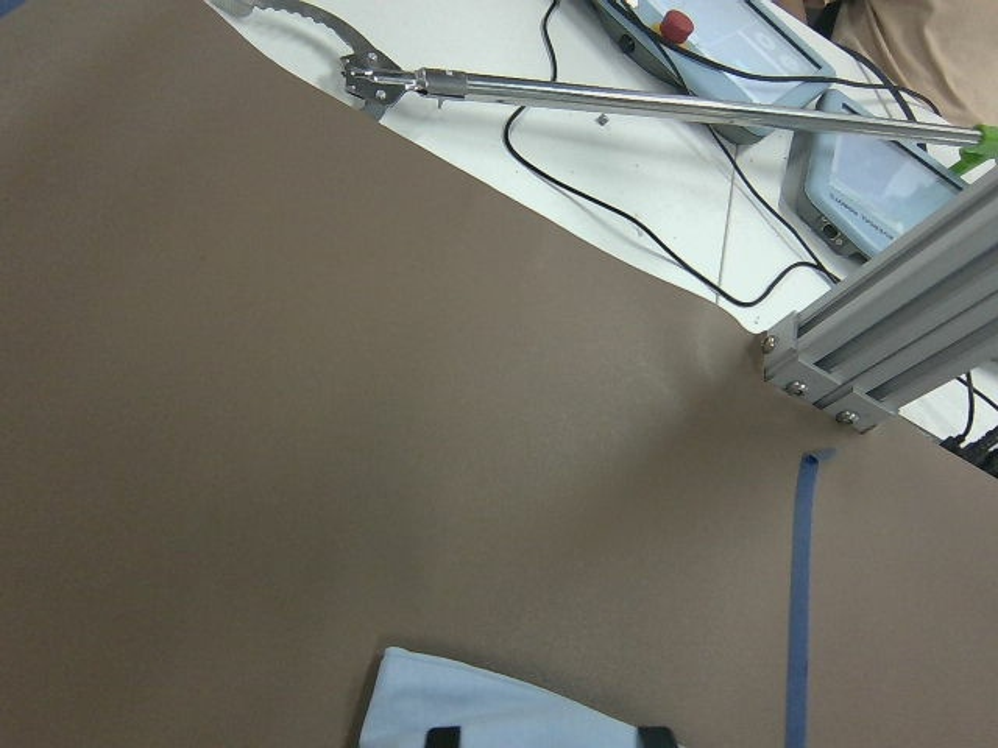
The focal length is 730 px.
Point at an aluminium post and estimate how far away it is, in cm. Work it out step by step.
Position in the image: (875, 352)
Edge pixels: (873, 262), (955, 378)
Span in the image = √((955 − 873)² + (378 − 262)²) = 142 px
Physical span ≈ 6.6 cm
Distance = focal length × physical span ÷ span in the image = 730 × 6.6 ÷ 142 = 33.9 cm
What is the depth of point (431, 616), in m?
0.238
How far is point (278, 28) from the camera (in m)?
0.498
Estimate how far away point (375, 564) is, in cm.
23.8
